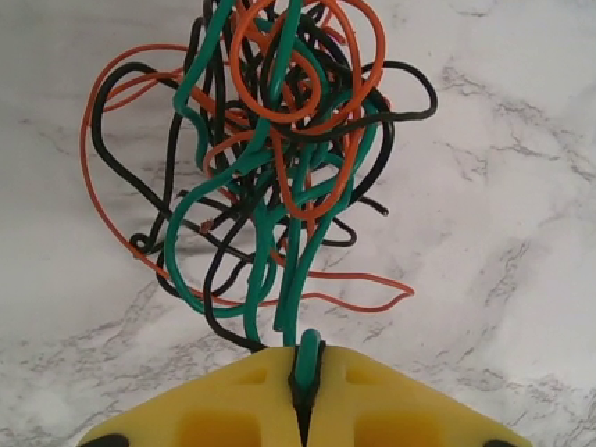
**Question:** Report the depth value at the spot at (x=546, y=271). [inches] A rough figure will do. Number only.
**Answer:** 12

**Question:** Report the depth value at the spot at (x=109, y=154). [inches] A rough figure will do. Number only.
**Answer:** 9

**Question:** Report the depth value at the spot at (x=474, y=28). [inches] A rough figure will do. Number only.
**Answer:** 11

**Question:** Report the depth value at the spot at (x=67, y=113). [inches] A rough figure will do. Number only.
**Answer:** 8

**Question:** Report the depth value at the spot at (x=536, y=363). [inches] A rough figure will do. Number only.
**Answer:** 11

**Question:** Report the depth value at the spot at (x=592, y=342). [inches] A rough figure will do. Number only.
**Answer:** 12

